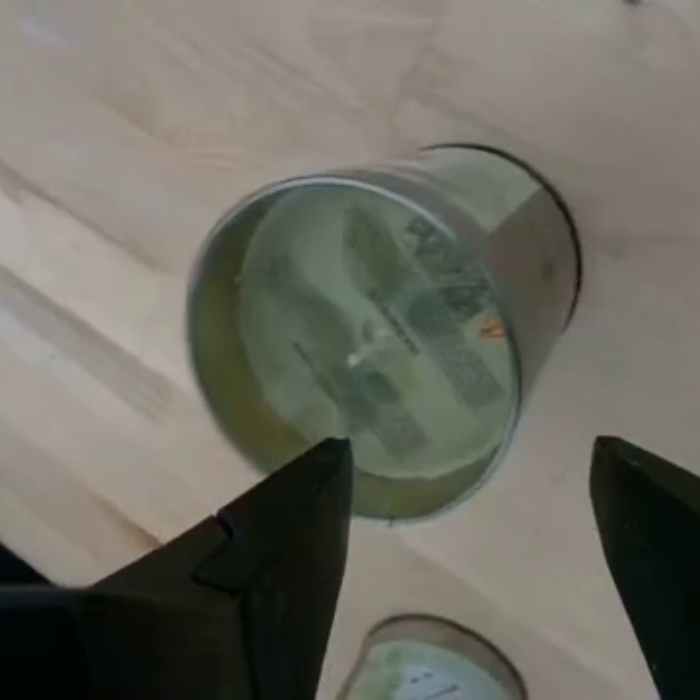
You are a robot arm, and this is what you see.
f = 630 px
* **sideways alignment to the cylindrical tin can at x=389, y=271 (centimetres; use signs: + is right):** -1.4
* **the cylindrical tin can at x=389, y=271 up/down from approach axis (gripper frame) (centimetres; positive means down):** -2.5
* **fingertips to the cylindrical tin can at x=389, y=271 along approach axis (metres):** 0.039
